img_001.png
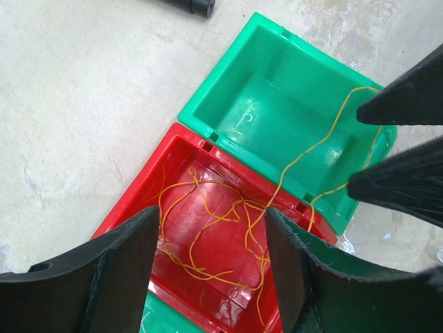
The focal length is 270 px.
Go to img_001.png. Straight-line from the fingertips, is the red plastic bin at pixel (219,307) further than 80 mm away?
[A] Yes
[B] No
[A] Yes
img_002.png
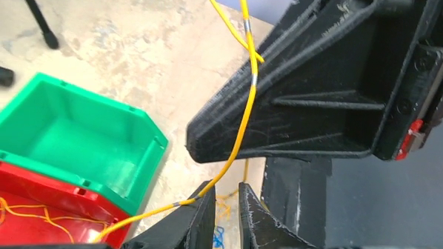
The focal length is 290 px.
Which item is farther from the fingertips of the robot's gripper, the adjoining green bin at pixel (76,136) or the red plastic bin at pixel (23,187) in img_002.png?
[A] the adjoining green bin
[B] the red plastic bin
[A] the adjoining green bin
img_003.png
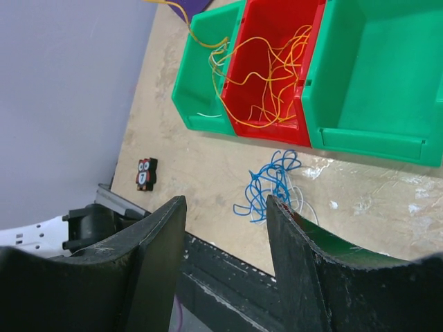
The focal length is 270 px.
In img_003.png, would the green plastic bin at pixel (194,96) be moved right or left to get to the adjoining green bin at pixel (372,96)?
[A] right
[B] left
[A] right
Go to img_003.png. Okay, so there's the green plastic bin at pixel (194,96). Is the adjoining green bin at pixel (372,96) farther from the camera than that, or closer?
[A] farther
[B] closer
[B] closer
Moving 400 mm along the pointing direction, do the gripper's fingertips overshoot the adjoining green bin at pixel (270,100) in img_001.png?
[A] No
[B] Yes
[B] Yes
